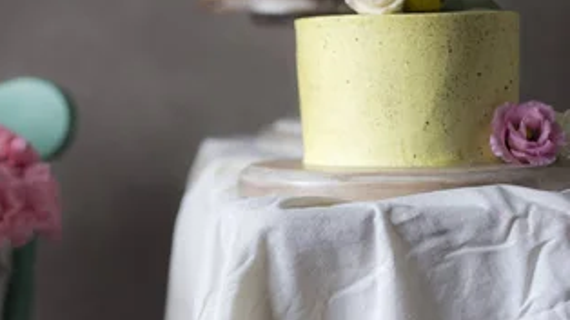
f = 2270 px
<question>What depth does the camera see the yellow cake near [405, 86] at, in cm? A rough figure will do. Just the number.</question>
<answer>160</answer>
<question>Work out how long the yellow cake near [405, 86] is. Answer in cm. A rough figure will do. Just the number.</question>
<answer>16</answer>
